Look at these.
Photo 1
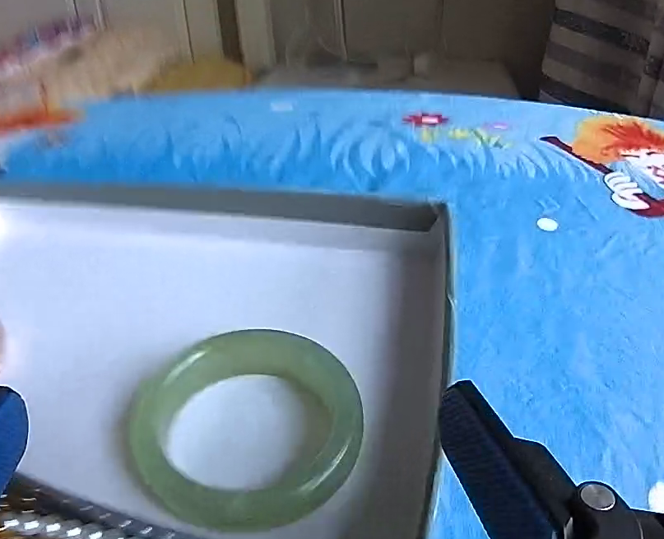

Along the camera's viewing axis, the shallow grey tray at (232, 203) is 25.8 cm out.
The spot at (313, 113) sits 41.0 cm from the camera.
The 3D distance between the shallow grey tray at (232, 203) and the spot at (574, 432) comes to 19.5 cm.
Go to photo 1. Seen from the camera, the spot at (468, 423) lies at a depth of 9.8 cm.
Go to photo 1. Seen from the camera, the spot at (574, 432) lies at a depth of 17.2 cm.
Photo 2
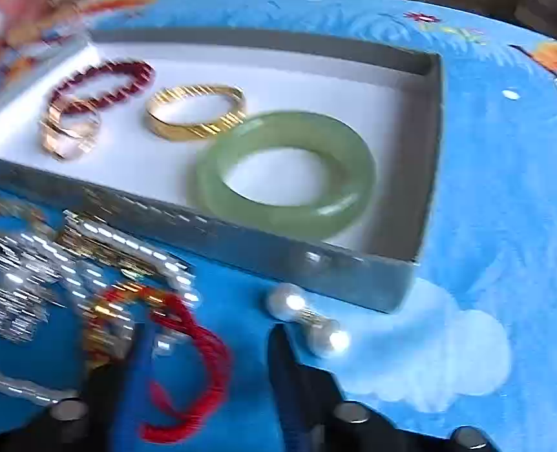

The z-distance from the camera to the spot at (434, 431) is 11.2 cm.
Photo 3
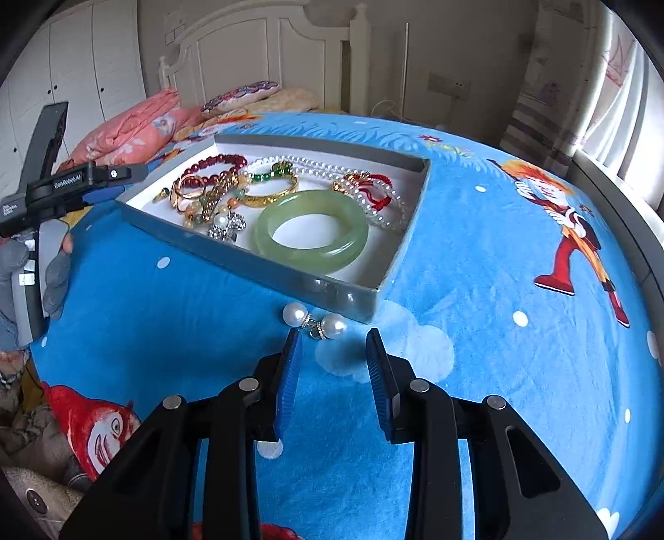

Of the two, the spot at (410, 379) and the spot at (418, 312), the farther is the spot at (418, 312).
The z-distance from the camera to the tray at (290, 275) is 13.1 cm.
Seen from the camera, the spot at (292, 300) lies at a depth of 15.0 cm.
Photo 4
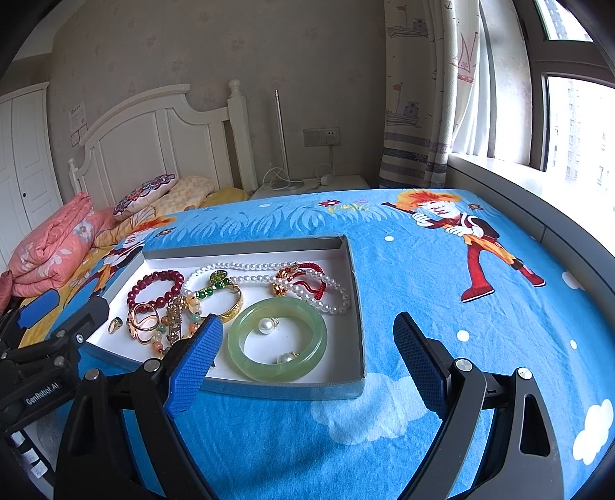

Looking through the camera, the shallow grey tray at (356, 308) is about 17.7 cm away.
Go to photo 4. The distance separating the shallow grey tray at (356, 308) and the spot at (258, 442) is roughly 12.3 cm.
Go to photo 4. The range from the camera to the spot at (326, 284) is 23.3 cm.
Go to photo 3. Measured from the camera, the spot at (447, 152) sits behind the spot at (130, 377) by 20.0 cm.
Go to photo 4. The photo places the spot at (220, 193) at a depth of 106.1 cm.
